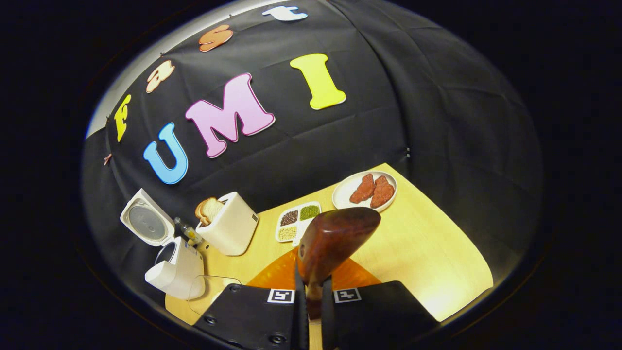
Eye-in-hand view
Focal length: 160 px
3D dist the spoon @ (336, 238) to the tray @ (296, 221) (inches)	17.7
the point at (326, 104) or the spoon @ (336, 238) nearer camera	spoon @ (336, 238)
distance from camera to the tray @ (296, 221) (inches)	19.1
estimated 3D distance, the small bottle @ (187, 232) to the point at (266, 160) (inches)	22.8
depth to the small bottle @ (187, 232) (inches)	20.8
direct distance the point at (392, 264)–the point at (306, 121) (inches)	24.8
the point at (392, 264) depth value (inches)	9.3
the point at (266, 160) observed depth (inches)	25.8
